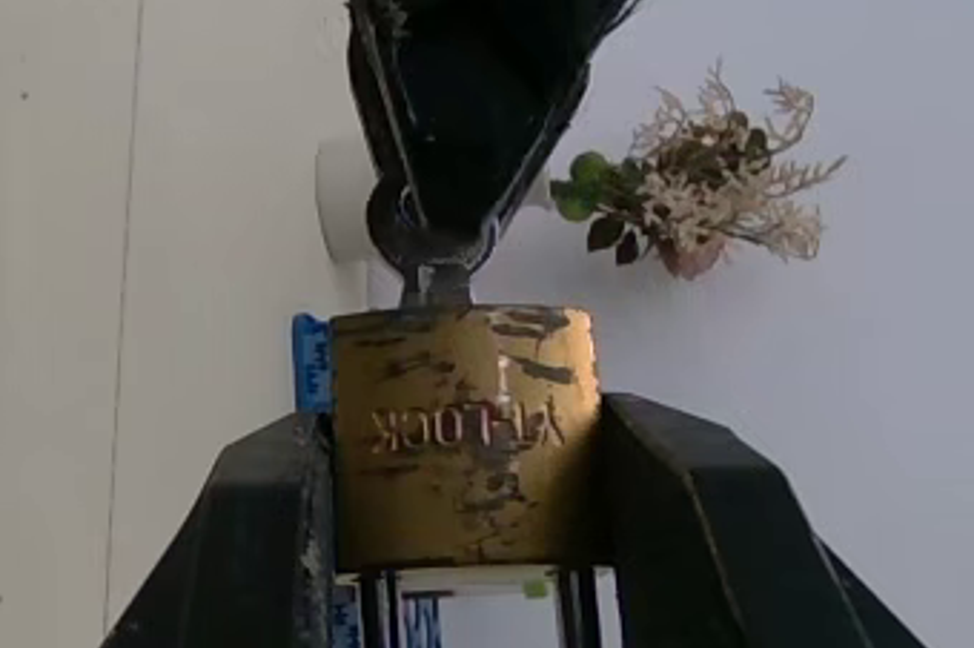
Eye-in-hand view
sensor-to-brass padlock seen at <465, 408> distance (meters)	0.097
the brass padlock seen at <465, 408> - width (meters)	0.022
